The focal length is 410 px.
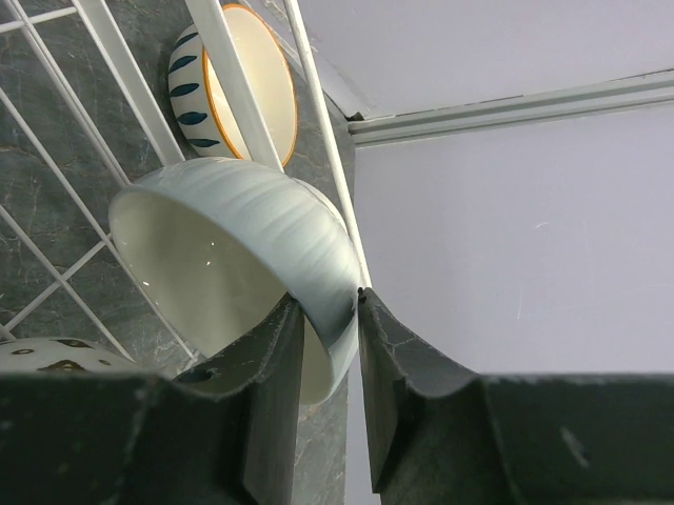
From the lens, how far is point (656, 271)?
0.486 m

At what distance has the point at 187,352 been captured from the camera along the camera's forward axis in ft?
0.944

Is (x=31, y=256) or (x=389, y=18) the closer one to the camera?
(x=31, y=256)

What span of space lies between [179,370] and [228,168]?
0.187 m

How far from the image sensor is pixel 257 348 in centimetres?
9.0

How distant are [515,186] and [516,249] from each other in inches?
3.49

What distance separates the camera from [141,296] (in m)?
0.253

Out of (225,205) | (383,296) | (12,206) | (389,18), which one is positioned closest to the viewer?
(225,205)

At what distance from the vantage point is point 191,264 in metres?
0.206

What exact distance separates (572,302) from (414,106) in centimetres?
34.2

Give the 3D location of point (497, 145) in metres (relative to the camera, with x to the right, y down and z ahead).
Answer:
(0.229, -0.154, 0.584)

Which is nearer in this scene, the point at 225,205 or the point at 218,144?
the point at 225,205

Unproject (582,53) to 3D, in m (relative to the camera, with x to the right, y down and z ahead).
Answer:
(0.275, -0.225, 0.456)

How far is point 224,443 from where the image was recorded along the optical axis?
1.95 inches

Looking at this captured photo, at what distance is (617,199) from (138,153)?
21.49 inches

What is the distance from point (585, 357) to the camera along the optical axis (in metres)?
0.498

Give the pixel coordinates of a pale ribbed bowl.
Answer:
[242,253]

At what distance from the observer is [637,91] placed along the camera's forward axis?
50.9 cm

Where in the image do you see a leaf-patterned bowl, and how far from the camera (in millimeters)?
[270,79], 321 millimeters
